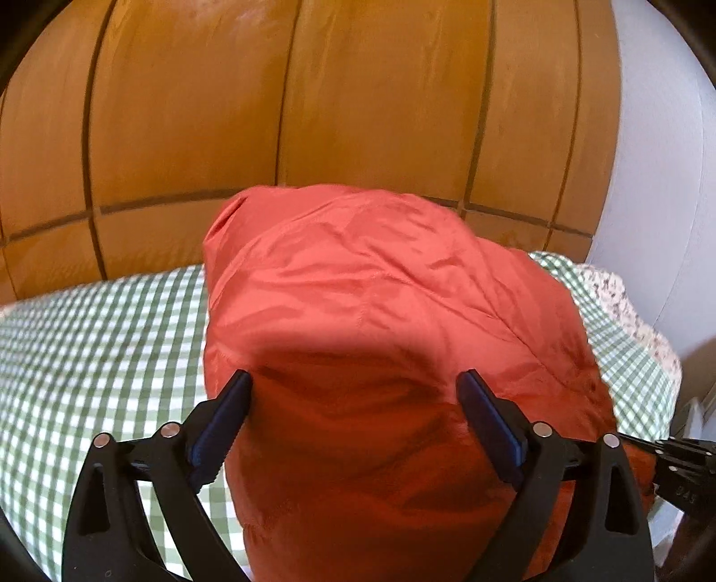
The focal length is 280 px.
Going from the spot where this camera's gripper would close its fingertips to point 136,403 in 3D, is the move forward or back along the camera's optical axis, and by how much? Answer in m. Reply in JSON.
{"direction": "forward", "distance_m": 0.114}

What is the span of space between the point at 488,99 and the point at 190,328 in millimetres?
688

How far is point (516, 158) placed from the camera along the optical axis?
0.510m

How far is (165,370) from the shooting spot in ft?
0.966

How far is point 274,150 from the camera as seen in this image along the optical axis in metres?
0.383

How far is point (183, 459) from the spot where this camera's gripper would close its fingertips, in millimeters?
89

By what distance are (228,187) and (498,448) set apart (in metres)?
0.470

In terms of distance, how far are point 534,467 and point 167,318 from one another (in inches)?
17.94

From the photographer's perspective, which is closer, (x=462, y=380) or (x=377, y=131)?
(x=462, y=380)

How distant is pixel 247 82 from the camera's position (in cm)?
29.8

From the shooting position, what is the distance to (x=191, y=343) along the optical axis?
1.097ft

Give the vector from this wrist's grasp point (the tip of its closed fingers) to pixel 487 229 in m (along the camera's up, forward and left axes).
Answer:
(0.206, 0.481, -0.320)

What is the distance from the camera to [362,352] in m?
0.122

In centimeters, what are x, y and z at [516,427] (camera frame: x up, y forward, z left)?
(-4.1, 7.1, -5.0)

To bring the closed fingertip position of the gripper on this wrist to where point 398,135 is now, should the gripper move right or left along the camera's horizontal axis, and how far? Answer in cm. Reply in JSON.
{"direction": "right", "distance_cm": 7.3}

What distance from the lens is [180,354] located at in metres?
0.318

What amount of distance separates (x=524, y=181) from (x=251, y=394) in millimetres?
728

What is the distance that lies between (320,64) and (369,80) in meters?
0.087

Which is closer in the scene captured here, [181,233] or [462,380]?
[462,380]

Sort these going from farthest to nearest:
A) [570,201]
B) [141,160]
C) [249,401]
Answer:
[570,201] → [141,160] → [249,401]

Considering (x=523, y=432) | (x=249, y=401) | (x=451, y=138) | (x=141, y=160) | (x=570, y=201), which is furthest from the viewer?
(x=570, y=201)

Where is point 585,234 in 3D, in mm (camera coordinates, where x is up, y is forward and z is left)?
(242, 753, -851)

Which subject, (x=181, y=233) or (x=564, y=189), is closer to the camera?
(x=181, y=233)

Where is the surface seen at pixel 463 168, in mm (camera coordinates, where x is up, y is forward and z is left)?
(271, 497, -220)

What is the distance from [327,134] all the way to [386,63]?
168mm

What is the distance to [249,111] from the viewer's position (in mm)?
328

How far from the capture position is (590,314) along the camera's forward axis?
51.3cm
